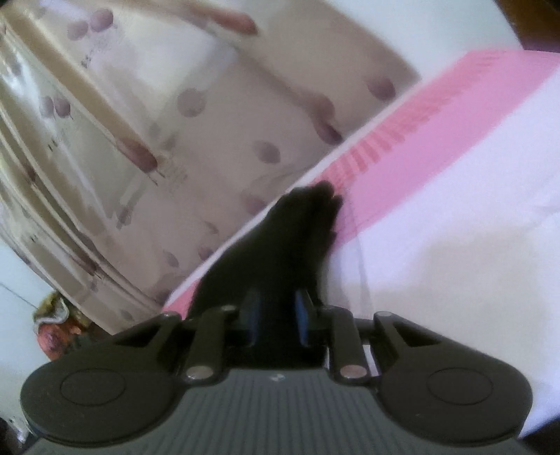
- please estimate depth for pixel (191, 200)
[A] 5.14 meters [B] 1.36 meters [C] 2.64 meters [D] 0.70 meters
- D
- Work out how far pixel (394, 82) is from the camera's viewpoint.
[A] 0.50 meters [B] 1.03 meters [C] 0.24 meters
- A
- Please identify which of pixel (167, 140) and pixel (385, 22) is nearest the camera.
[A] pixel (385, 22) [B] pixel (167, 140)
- A
